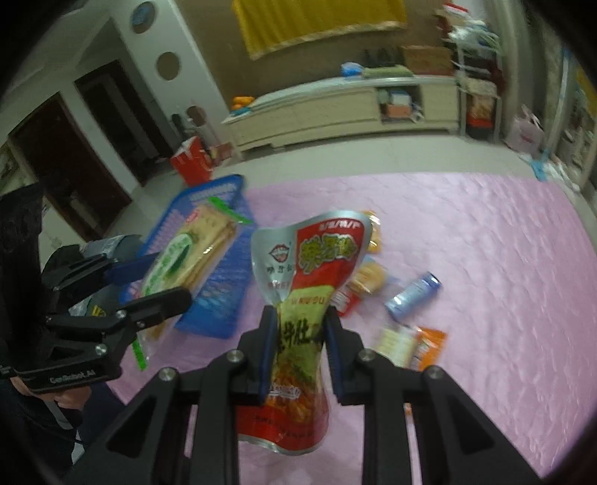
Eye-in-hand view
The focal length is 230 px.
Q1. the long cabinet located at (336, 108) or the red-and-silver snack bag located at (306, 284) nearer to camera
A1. the red-and-silver snack bag

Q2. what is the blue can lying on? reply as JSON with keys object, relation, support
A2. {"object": "blue can", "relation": "on", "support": "pink quilted surface"}

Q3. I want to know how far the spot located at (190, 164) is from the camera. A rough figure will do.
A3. 1472 millimetres

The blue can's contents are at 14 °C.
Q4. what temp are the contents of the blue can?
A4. The blue can's contents are at 14 °C.

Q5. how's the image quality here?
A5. The image is soft and a bit hazy, with dark vignetting at the corners.

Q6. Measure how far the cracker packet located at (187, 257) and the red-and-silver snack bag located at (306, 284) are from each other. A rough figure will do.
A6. 73 millimetres

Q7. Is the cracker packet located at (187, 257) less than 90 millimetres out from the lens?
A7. nope

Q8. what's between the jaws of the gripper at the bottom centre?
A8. a red, yellow and silver snack bag

